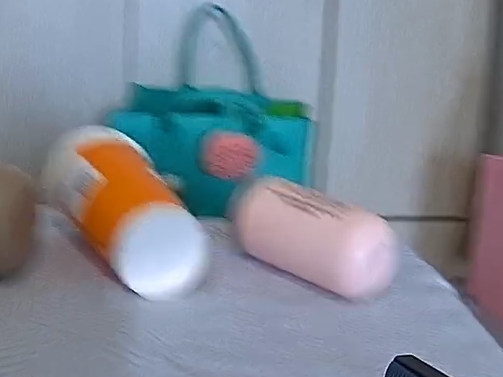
[INFO] Distance (the teal felt bag near 205,139, the pink bottle near 331,244): 48 cm
[INFO] closest to lens, the pink bottle or the teal felt bag: the pink bottle
[INFO] width of the pink bottle: 6 cm
[INFO] length of the pink bottle: 13 cm
